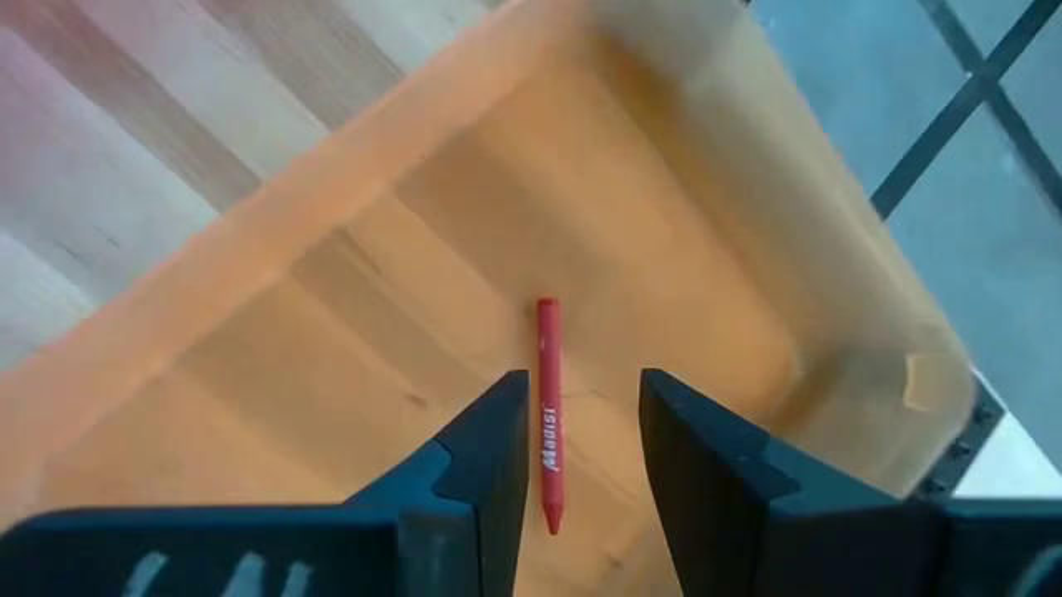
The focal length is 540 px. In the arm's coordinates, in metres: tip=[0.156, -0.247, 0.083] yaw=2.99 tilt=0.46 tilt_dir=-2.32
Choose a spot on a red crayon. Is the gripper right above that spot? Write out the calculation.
Red crayon: at (548, 304)
Going straight down, the gripper lands at: (502, 356)
Offset right in the image: about 0.016 m
Offset up in the image: about 0.020 m
Image right, in the arm's axes = (cos(yaw), sin(yaw)) = (cos(2.99), sin(2.99)) = (-0.989, 0.151)
Image up, in the arm's axes = (-sin(yaw), cos(yaw)) = (-0.151, -0.989)
Move = offset right * image right + offset up * image up = 0.016 * (-0.989, 0.151) + 0.020 * (-0.151, -0.989) = (-0.019, -0.017) m
New position = tip + move = (0.156, -0.247) + (-0.019, -0.017) = (0.137, -0.264) m
Length of the move = sqrt((-0.019)^2 + (-0.017)^2) = 0.025 m
Lined up (within 0.02 m)? 0.025 >= 0.02, so no
